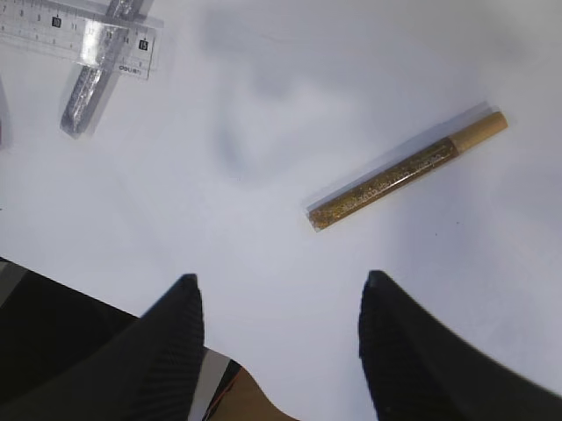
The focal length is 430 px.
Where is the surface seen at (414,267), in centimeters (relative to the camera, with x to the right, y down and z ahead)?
(8.8, 5.0, 28.9)

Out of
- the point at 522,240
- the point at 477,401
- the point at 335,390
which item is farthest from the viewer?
the point at 335,390

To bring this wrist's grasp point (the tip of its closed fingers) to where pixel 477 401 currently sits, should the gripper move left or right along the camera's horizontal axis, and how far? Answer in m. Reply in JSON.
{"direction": "right", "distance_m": 0.029}

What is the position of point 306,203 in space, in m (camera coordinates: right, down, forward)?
(0.015, 0.006, 0.280)

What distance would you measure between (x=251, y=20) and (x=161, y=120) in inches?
3.23

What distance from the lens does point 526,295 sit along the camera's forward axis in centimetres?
29.0

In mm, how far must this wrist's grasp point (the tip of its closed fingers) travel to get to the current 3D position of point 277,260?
171

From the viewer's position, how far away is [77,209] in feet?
0.943

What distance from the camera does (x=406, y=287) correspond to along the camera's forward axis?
0.292 m

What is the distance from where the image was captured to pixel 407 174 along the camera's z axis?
0.262 m

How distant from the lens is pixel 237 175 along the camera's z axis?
277 mm

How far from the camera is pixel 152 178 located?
280 millimetres

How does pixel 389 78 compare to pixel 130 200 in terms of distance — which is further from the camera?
pixel 130 200

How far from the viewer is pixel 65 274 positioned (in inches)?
11.81

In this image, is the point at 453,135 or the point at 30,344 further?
the point at 30,344

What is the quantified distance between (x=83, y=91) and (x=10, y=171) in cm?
7.9

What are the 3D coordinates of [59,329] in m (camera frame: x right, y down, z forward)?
(-0.291, 0.177, 0.565)

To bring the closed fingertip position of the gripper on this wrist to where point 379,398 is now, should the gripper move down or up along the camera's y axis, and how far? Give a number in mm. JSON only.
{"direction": "down", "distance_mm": 23}

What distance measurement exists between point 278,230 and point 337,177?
52 mm

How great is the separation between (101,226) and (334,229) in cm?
15.5

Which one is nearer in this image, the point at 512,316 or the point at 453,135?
the point at 453,135

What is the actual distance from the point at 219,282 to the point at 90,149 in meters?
0.121

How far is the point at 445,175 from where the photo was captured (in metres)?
0.272

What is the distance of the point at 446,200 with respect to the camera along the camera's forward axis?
27.6 cm

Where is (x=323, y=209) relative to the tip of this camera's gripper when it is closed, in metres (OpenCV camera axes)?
(0.027, -0.016, 0.151)

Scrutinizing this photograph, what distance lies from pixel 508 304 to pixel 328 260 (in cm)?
12.5

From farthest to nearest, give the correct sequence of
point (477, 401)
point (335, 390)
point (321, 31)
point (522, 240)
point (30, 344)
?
point (30, 344) > point (335, 390) > point (522, 240) > point (321, 31) > point (477, 401)
